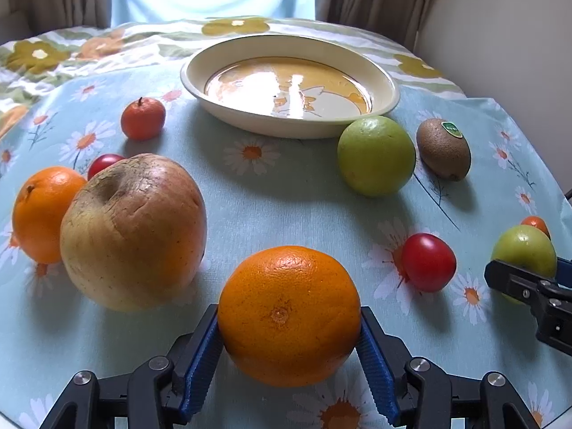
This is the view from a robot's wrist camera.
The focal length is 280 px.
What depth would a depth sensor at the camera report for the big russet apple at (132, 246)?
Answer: approx. 8.4cm
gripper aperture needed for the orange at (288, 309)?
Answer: approx. 5.3cm
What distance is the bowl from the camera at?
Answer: approx. 24.0cm
